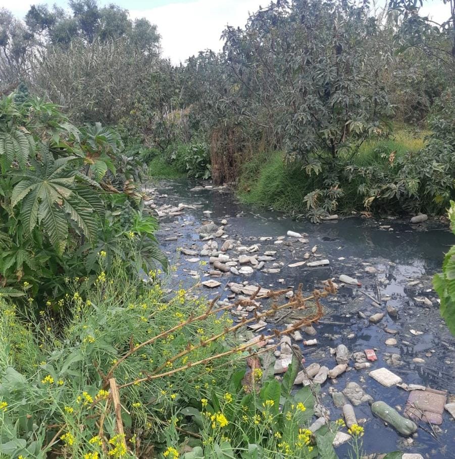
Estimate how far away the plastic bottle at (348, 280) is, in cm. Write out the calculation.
Opposite edges: (339, 277), (361, 285)
Actual span: about 23.9 cm
Apparent span = sqrt((361 - 339)^2 + (285 - 277)^2) = 23 px
Focal length: about 420 px
Distance from the camera = focal length * actual span / apparent span = 420 * 23.9 / 23 = 436.4 cm
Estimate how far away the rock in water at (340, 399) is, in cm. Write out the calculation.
Opposite edges: (339, 391), (339, 408)
Actual span: about 9.9 cm
Apparent span = 408 - 391 = 17 px
Distance from the camera = focal length * actual span / apparent span = 420 * 9.9 / 17 = 244.6 cm
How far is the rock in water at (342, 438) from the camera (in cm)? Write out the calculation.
Opposite edges: (333, 438), (350, 438)
Actual span: about 9.0 cm
Apparent span = 350 - 333 = 17 px
Distance from the camera = focal length * actual span / apparent span = 420 * 9.0 / 17 = 222.4 cm
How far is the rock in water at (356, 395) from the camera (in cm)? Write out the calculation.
Opposite edges: (349, 382), (370, 403)
Actual span: about 18.5 cm
Apparent span = sqrt((370 - 349)^2 + (403 - 382)^2) = 30 px
Distance from the camera = focal length * actual span / apparent span = 420 * 18.5 / 30 = 259.0 cm
